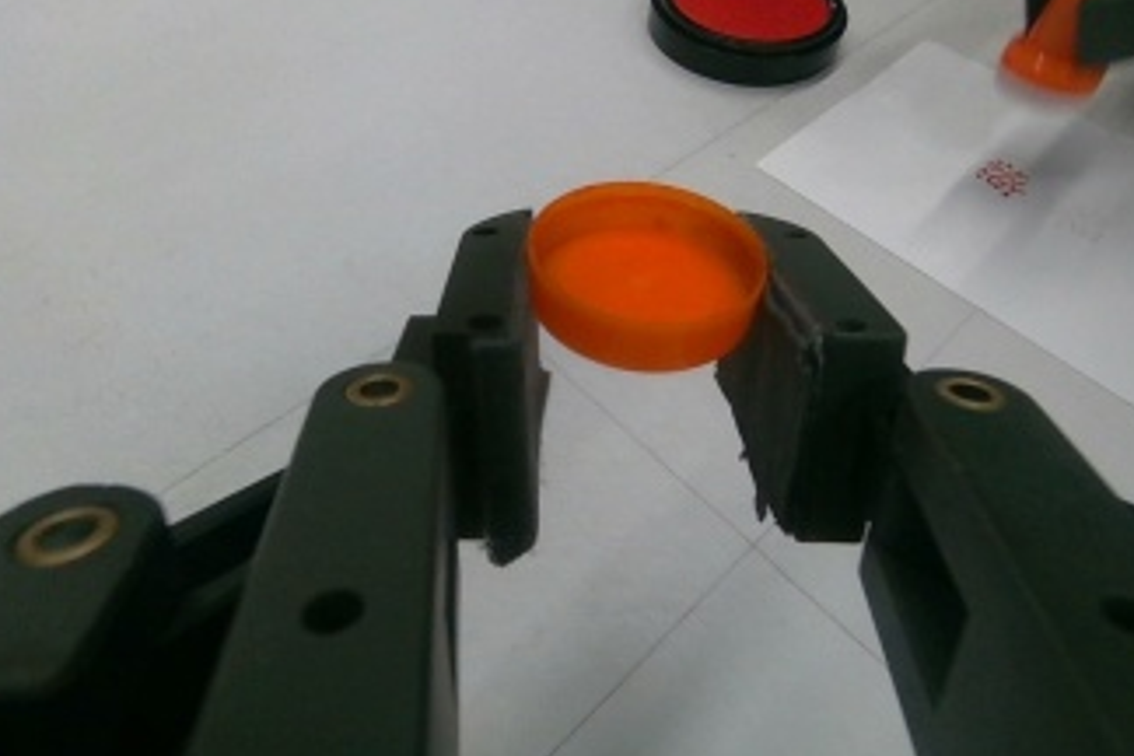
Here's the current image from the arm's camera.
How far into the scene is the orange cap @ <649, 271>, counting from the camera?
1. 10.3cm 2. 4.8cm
1
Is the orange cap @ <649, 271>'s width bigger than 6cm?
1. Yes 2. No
2
